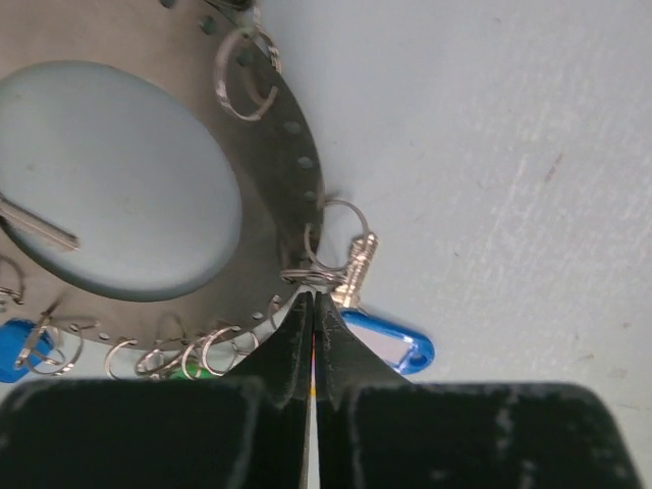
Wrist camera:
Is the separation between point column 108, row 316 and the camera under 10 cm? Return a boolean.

false

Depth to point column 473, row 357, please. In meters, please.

around 0.182 m

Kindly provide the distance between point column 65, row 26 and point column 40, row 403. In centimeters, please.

around 11.4 cm

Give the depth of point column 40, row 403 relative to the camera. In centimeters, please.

around 3.3 cm

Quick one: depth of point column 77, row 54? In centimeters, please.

around 11.6 cm

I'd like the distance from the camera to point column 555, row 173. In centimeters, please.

around 13.4 cm

